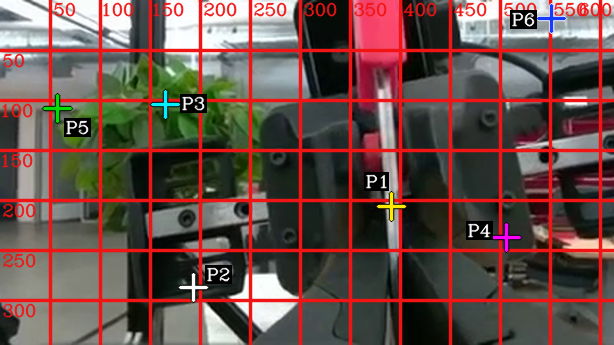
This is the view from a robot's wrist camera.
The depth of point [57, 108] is 531.6 cm.
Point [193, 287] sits 18.8 cm from the camera.
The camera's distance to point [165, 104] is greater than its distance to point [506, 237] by 31.5 cm.
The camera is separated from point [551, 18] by 441.4 cm.
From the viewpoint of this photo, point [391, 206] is 9.5 cm away.
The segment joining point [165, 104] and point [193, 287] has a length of 30.3 cm.
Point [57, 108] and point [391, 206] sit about 585.0 cm from each other.
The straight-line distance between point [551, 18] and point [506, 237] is 499.4 cm.
